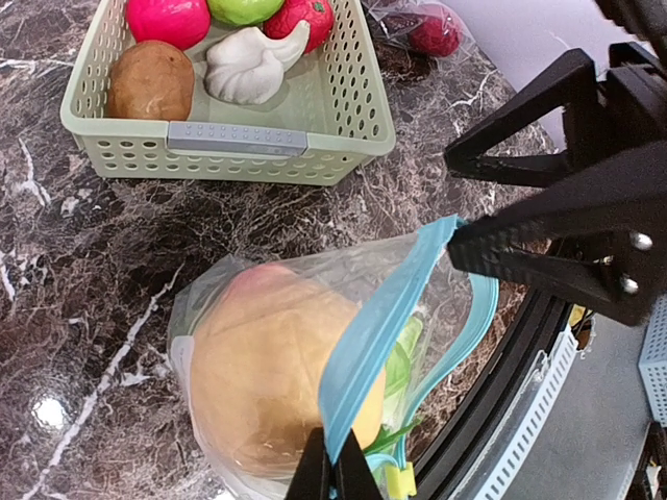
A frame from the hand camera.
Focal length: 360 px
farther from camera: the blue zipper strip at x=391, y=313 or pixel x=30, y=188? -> pixel x=30, y=188
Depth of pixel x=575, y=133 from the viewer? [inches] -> 4.7
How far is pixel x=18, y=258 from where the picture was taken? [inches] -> 7.4
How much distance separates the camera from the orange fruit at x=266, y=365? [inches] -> 3.8
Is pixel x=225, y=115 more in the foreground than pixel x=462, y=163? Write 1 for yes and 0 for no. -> 0
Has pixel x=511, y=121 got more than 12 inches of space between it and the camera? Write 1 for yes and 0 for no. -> 0
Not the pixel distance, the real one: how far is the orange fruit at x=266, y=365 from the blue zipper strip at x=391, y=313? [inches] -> 1.5
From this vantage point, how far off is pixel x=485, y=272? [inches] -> 4.5
